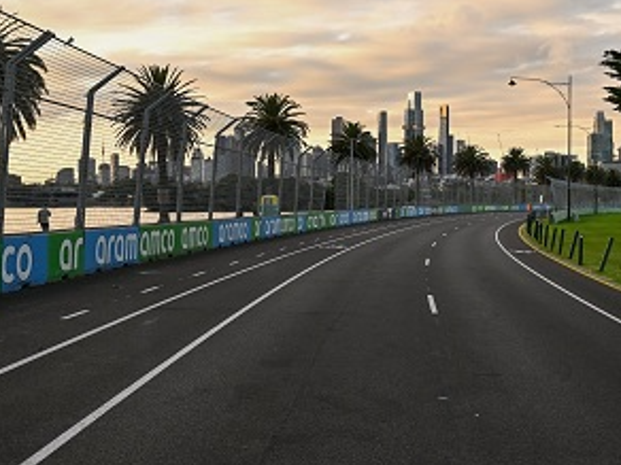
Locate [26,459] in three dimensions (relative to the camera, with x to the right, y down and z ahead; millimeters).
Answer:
(-2007, 1629, 6598)

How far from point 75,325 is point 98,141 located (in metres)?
9.92

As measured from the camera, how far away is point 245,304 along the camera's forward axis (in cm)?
1616

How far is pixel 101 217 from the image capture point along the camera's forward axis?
23656 mm

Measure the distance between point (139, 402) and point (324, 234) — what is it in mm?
39337

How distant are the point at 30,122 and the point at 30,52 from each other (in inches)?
58.4

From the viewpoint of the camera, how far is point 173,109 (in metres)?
28.2

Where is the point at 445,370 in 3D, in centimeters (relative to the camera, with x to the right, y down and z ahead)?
(156, 159, 975)

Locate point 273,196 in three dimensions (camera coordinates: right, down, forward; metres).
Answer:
(-1.88, -1.94, 45.79)

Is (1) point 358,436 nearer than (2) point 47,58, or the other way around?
(1) point 358,436

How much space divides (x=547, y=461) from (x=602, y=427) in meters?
1.18

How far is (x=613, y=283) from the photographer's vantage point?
68.1 feet

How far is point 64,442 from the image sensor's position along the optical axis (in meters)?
7.04

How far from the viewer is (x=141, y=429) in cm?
737

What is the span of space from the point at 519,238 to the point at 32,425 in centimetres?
3798

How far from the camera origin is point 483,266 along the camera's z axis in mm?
26075

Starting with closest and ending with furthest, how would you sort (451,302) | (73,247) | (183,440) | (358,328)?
(183,440), (358,328), (451,302), (73,247)

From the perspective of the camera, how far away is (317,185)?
54.3 metres

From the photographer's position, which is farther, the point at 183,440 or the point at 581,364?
the point at 581,364

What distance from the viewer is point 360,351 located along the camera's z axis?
11064 millimetres

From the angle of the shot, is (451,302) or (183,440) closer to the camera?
(183,440)

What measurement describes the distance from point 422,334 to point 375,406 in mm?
4585

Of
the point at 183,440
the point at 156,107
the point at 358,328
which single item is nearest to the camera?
the point at 183,440
